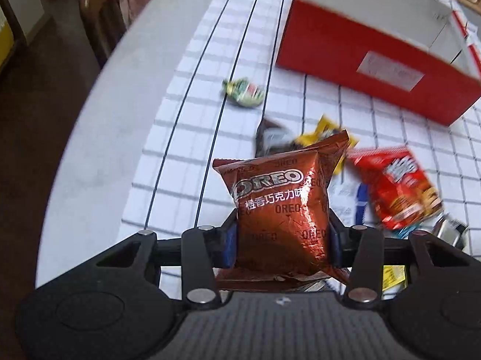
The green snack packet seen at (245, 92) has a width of 5.0 centimeters.
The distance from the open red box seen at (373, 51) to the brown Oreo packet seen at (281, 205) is 24.6 centimeters.
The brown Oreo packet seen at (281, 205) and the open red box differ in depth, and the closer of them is the brown Oreo packet.
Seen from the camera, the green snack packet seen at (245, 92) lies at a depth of 30.7 centimeters.
